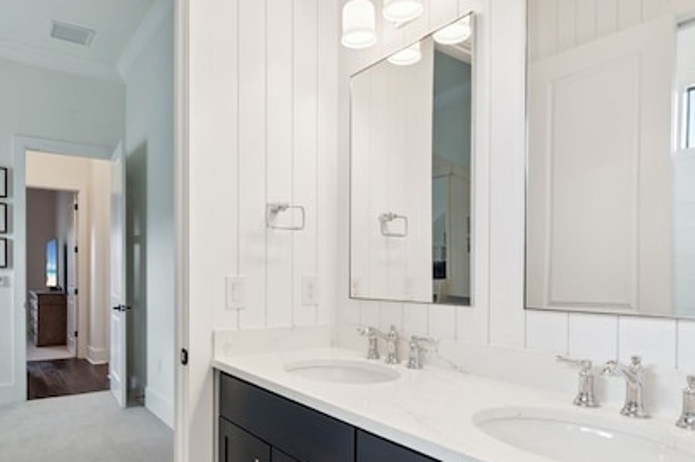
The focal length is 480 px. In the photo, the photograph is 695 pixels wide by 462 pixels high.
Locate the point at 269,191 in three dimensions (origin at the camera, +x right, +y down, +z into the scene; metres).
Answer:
(-0.31, -0.15, 1.90)

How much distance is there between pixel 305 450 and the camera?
3.95 feet

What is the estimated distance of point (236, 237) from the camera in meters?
1.80

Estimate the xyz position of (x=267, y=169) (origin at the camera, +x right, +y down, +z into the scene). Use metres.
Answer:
(-0.31, -0.23, 1.90)

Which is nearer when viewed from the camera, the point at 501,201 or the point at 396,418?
the point at 396,418

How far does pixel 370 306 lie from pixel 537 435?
89 centimetres

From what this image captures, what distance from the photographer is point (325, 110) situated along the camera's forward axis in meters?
2.10

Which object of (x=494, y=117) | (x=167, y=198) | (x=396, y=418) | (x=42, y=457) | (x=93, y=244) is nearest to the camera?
(x=396, y=418)

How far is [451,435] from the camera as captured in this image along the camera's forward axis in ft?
2.94

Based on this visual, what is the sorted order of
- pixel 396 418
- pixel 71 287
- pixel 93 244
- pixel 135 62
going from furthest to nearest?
1. pixel 71 287
2. pixel 93 244
3. pixel 135 62
4. pixel 396 418

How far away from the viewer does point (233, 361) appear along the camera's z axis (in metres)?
1.62

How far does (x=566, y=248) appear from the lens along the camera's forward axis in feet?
4.31

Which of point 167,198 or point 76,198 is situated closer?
point 167,198

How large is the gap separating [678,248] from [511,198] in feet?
1.43

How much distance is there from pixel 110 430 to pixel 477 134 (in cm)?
334

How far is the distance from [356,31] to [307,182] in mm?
581

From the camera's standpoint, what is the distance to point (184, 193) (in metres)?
1.72

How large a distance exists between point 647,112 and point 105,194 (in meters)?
5.95

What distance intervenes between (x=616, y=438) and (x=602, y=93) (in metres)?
0.84

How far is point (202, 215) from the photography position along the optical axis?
1.72 meters

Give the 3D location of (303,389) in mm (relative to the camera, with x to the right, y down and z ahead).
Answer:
(-119, 425, 1248)

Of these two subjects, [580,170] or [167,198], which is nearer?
[580,170]

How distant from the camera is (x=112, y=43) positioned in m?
4.22
